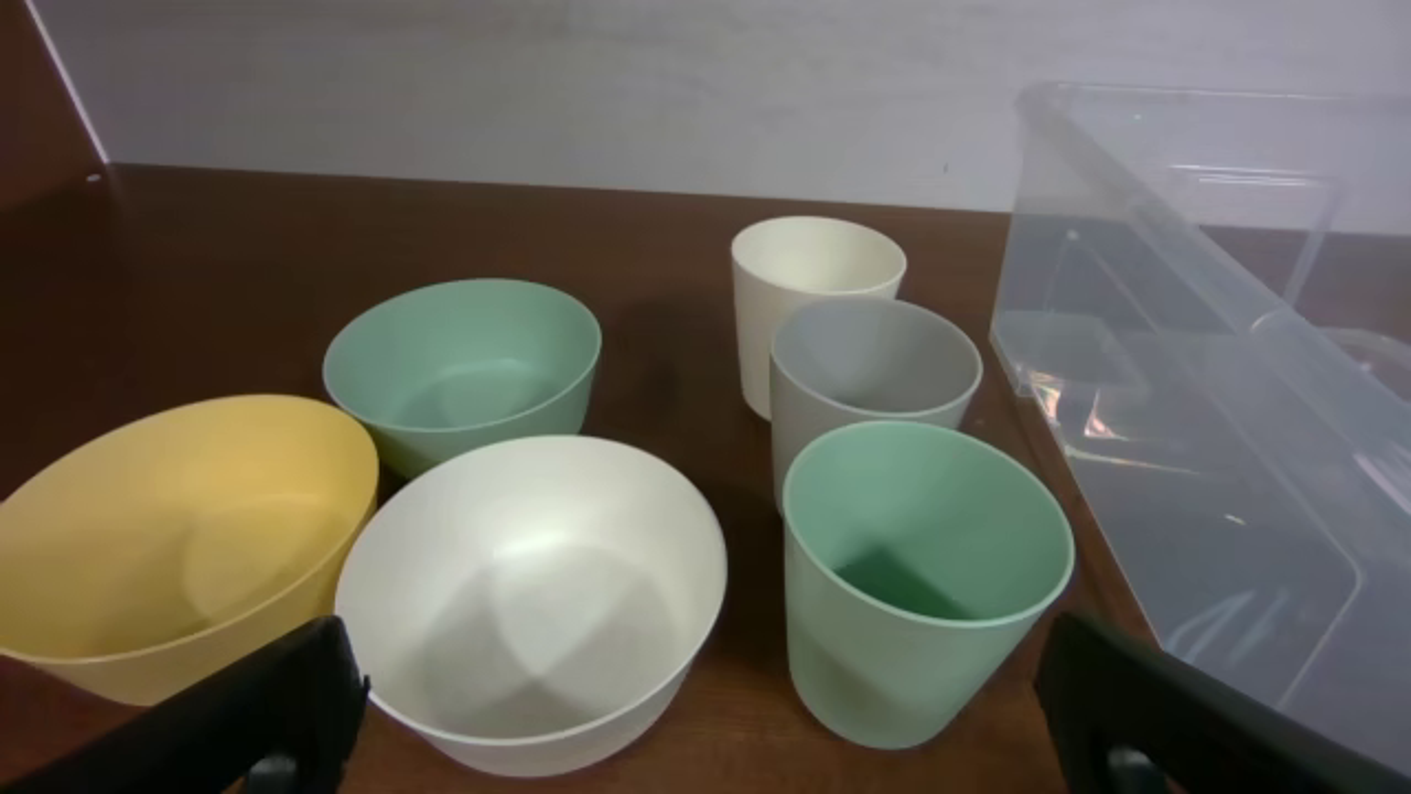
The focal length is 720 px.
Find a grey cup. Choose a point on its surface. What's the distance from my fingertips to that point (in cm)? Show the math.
Where the fingertips would meet: pixel (702, 652), depth ~ 9.5 cm
Grey cup: pixel (874, 360), depth ~ 30.2 cm
Ahead = object depth - fingertip depth = 30.2 - 9.5 = 20.7 cm
Right of the fingertips ~ 7.0 cm
Down from the fingertips ~ -5.0 cm
Straight-line distance = sqrt(ahead**2 + right**2 + down**2) = sqrt(20.7**2 + 7.0**2 + (-5.0)**2) = 22.4 cm
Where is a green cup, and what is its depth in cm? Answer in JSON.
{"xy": [929, 548], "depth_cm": 24.7}
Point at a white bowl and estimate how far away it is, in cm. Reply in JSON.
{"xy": [532, 585], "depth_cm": 26.8}
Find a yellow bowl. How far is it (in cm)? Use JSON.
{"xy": [179, 532], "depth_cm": 27.7}
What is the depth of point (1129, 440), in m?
0.27
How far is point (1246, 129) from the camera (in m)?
0.37
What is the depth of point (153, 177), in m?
0.58
